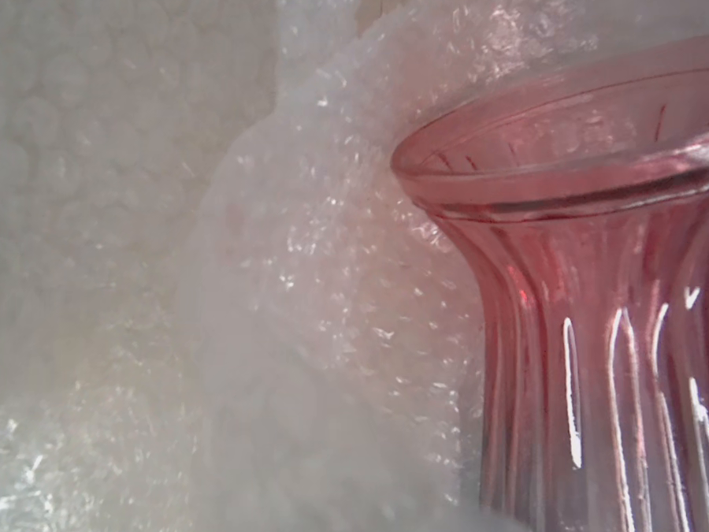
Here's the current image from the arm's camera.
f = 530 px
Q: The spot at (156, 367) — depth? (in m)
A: It's roughly 0.142 meters from the lens.
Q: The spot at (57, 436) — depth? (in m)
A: It's roughly 0.127 meters from the lens.
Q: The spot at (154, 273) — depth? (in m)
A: It's roughly 0.136 meters from the lens.
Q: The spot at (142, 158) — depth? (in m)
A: It's roughly 0.127 meters from the lens.
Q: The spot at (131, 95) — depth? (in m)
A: It's roughly 0.122 meters from the lens.
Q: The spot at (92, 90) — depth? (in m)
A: It's roughly 0.116 meters from the lens.
